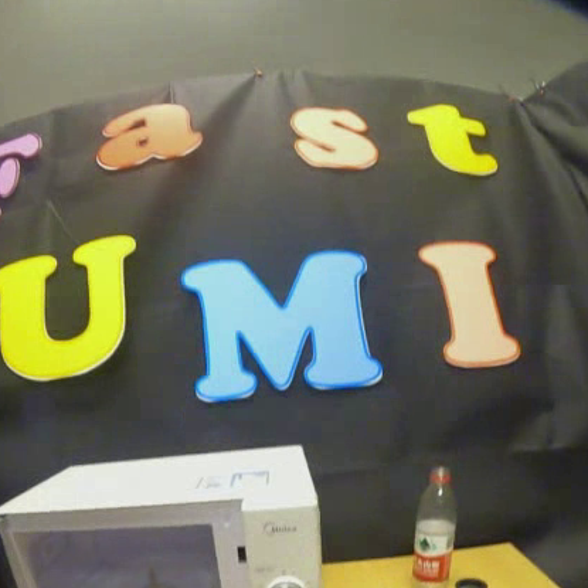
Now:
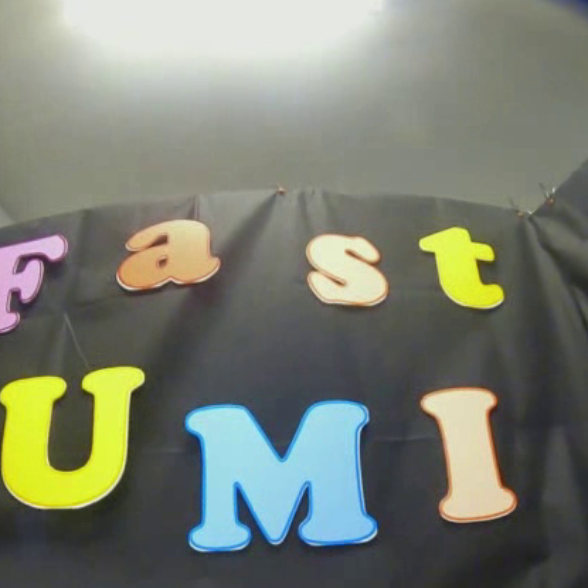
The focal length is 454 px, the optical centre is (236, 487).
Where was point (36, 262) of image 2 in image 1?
[10, 161]
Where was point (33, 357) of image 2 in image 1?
[19, 243]
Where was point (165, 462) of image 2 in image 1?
[164, 320]
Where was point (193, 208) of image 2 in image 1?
[168, 95]
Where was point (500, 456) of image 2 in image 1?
[502, 307]
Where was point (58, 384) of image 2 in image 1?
[49, 262]
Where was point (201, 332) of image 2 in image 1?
[190, 198]
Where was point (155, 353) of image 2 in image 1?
[144, 221]
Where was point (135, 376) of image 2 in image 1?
[126, 243]
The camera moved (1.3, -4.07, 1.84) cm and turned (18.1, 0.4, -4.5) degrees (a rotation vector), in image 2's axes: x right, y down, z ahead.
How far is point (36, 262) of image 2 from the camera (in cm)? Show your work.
In image 1: (10, 161)
Lens distortion: too large to triangulate
Depth by eye ≈ 91.2 cm
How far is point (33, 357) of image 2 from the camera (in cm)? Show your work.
In image 1: (19, 243)
Lens distortion: too large to triangulate
Depth by eye ≈ 88.2 cm
